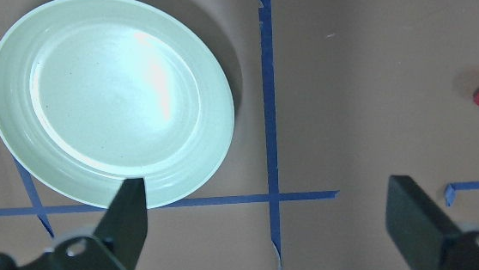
Query: In this image, how far are the gripper's fingertips from the plate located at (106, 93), in centimeters?
Result: About 21.6 centimetres
